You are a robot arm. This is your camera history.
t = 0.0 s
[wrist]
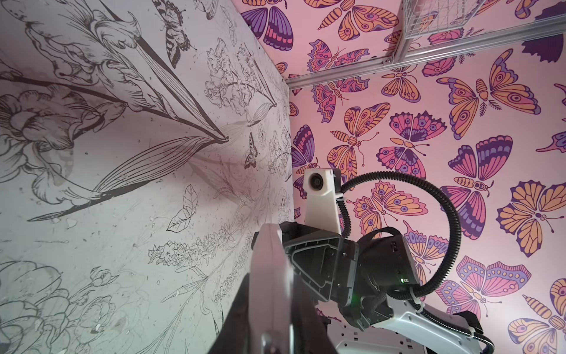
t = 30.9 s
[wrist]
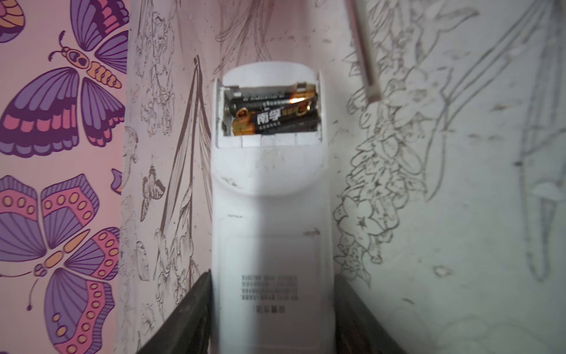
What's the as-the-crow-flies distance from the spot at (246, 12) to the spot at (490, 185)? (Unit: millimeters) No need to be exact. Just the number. 175
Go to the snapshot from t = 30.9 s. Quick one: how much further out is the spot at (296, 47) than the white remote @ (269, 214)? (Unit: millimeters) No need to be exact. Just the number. 34
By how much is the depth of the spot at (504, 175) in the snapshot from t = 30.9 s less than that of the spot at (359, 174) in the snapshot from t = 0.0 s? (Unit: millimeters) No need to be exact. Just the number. 705
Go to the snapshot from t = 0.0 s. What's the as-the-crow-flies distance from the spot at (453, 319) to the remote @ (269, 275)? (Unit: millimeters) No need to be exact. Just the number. 480
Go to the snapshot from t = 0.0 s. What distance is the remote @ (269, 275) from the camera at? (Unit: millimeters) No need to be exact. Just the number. 67
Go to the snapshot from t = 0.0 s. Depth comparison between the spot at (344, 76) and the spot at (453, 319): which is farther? spot at (344, 76)
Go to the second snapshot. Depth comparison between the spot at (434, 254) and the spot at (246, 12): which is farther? spot at (246, 12)
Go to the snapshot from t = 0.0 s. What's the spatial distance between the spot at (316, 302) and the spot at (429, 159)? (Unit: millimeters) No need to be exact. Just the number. 688
